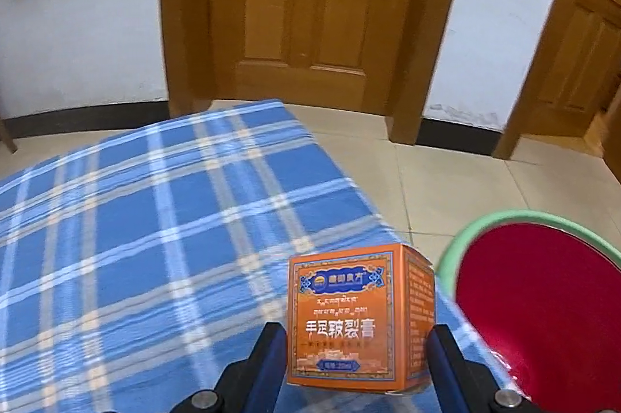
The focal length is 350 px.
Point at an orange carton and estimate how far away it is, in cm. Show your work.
Position in the image: (360, 308)
Edge pixels: (360, 390), (361, 248)
Size in the image = √((361 - 360)² + (390 - 248)²) = 142 px
Physical size ≈ 4.5 cm
Depth = focal length × physical size / size in the image = 350 × 4.5 / 142 = 11.1 cm
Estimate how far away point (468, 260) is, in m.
0.302
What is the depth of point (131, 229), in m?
0.217
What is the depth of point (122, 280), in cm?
18.9
